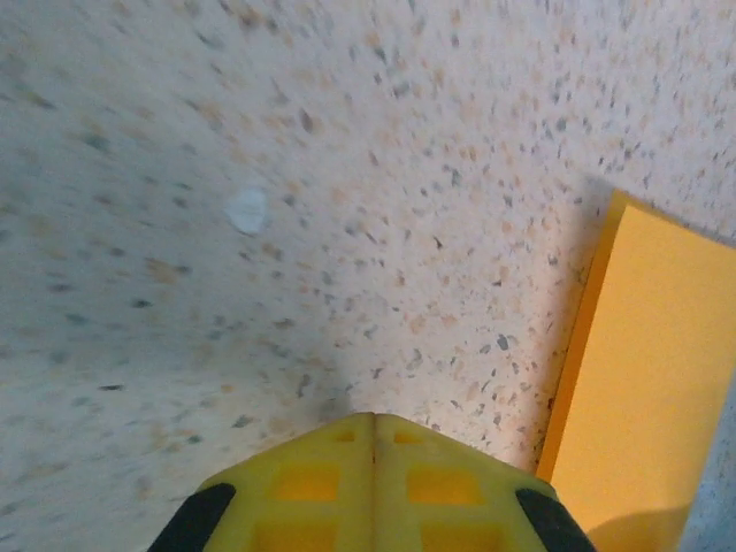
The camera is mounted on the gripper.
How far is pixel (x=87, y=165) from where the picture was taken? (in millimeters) 69 mm
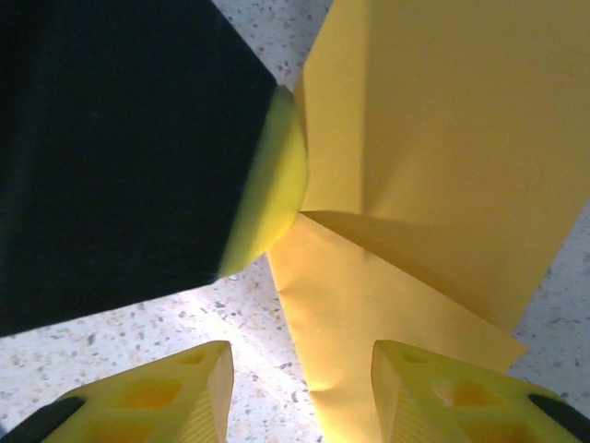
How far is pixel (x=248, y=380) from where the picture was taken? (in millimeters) 140 mm
